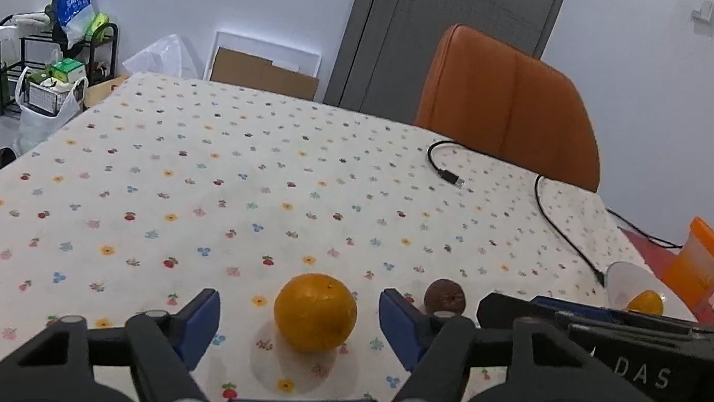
**Does the round orange citrus fruit at column 315, row 308 have a width larger than 7 centimetres?**
nope

**Is the small dark brown fruit at column 445, row 294 nearer the camera than the round orange citrus fruit at column 315, row 308, or is it the reverse?**
the round orange citrus fruit

**What's the camera's distance to the white plate?**
around 26.0 centimetres

